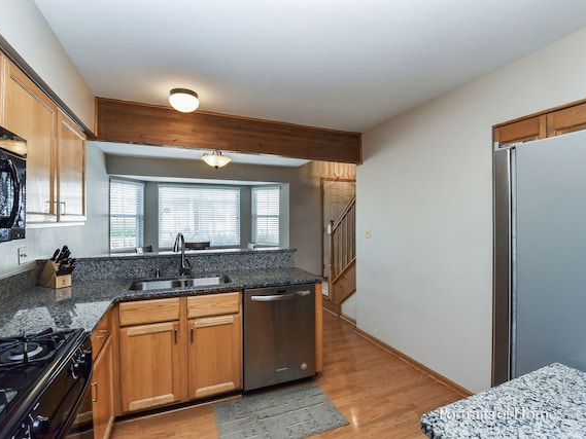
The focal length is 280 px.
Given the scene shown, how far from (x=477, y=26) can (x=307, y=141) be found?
180cm

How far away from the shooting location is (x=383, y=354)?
303cm

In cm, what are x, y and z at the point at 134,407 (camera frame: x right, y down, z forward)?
(-112, 132, 194)

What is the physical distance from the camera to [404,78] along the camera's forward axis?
2.20 m

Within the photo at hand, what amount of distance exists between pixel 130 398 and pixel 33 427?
4.62 feet

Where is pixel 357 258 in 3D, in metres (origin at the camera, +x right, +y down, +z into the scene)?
(0.81, 0.49, 3.60)

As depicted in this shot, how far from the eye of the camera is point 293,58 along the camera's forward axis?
189 cm

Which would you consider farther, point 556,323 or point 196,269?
point 196,269

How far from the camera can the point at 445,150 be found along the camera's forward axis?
2500mm

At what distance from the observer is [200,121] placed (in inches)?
107

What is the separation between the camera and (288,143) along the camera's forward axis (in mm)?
3098

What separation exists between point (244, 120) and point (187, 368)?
2.29 metres

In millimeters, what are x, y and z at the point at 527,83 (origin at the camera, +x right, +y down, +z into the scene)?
(1558, -906, 1953)

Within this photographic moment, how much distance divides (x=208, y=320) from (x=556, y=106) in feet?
8.87

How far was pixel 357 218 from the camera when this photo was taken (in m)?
3.64

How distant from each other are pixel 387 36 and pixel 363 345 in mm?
2929

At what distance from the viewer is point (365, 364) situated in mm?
2804

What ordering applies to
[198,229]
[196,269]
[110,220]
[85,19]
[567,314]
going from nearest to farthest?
[567,314] → [85,19] → [196,269] → [110,220] → [198,229]

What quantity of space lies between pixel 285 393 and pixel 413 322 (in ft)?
4.55

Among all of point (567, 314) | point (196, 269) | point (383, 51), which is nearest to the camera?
point (567, 314)

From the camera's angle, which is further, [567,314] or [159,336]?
[159,336]

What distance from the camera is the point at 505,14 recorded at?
1.54 m
